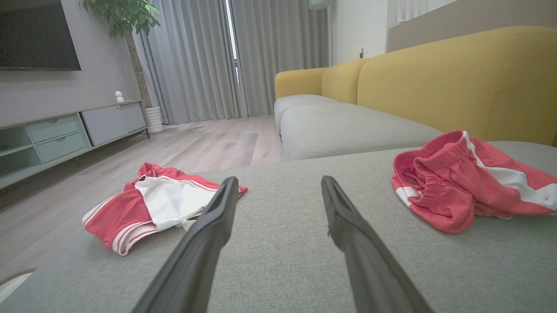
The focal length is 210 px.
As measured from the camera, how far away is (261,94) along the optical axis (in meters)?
3.648

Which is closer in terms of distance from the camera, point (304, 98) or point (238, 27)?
point (304, 98)

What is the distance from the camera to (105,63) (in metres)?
2.503

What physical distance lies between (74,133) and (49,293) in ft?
6.913

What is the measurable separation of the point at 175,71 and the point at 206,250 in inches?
162.25

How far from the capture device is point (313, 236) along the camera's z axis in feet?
0.850

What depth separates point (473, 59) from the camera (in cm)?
66.9

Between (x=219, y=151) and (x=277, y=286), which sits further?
(x=219, y=151)

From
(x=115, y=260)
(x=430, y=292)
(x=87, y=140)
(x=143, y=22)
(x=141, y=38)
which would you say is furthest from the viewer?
(x=141, y=38)

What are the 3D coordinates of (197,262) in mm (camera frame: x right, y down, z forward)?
(-25, 30, 65)

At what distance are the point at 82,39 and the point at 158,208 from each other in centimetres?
307.5

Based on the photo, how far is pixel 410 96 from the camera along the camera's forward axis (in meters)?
1.004

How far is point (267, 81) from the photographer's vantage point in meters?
3.581

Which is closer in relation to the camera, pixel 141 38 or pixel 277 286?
pixel 277 286

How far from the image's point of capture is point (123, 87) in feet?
9.135

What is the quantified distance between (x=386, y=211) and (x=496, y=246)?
4.56 inches

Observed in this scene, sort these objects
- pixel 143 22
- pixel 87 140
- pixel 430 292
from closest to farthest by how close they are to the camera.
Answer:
pixel 430 292
pixel 87 140
pixel 143 22

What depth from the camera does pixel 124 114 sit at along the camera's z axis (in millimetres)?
2311

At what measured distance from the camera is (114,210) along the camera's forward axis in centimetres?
28.9

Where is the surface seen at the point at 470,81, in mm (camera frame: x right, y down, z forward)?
(640, -284, 682)

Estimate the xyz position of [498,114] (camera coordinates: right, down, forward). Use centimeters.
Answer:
(68.9, -16.2, 63.4)

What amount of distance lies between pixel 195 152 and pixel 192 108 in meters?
2.070

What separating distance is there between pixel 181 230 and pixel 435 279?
303mm
